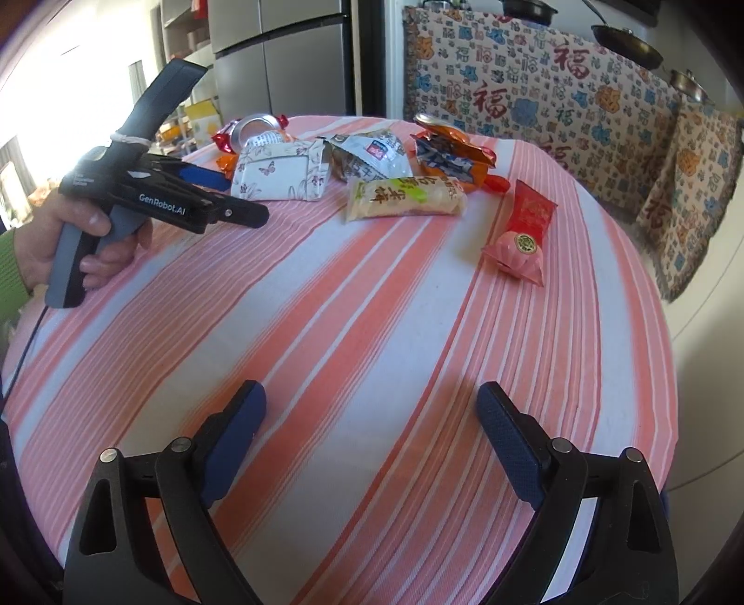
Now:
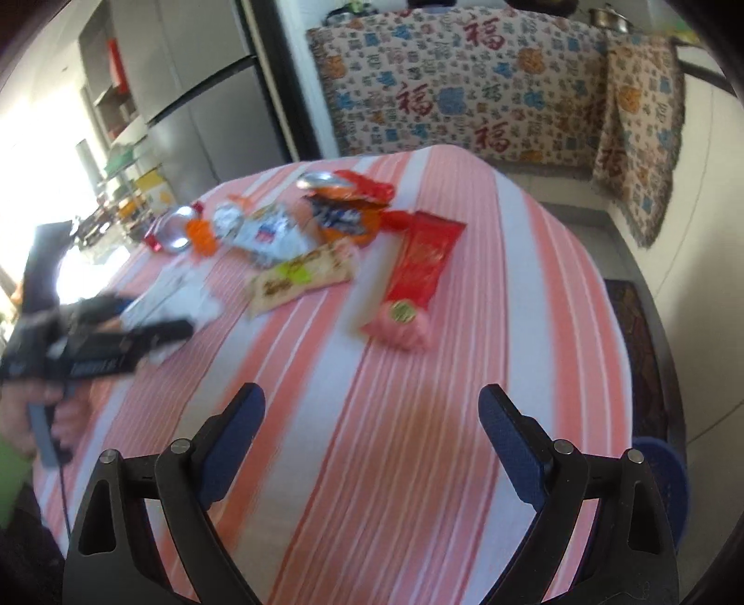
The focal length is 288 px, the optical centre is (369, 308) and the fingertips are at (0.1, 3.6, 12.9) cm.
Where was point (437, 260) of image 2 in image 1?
[546, 218]
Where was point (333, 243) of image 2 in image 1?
[446, 177]
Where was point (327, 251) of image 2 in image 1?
[441, 180]
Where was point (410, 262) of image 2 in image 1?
[527, 210]
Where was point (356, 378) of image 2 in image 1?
[469, 295]
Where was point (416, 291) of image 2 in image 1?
[536, 232]
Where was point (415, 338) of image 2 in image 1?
[534, 269]
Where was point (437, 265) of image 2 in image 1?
[546, 222]
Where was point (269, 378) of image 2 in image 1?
[368, 278]
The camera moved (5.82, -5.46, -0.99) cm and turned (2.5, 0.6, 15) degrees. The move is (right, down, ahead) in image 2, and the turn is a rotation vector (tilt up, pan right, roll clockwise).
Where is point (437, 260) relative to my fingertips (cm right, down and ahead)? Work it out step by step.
Same point in image 1: (546, 218)
Lens distortion: too large to triangulate
Estimated depth ~ 18.4 cm
Right of the camera ~ 4.5 cm
Down from the camera ~ -3.1 cm
Offset = (right, down, depth) - fingertips = (4.5, -3.1, 18.4) - (0.1, 3.6, 12.9) = (4.4, -6.7, 5.5) cm
Is that point where the fingertips would close? no
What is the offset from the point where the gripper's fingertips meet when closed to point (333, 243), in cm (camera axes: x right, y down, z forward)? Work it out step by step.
Same point in image 1: (446, 177)
Lens distortion: too large to triangulate
Estimated depth ~ 21.5 cm
Right of the camera = (x - centre x) * depth / focal length = (333 - 369) * 21.5 / 288 = -2.7 cm
Down from the camera = (y - centre y) * depth / focal length = (243 - 308) * 21.5 / 288 = -4.9 cm
Offset = (right, down, depth) - fingertips = (-2.7, -4.9, 21.5) - (0.1, 3.6, 12.9) = (-2.8, -8.5, 8.6) cm
Is that point where the fingertips would close? no
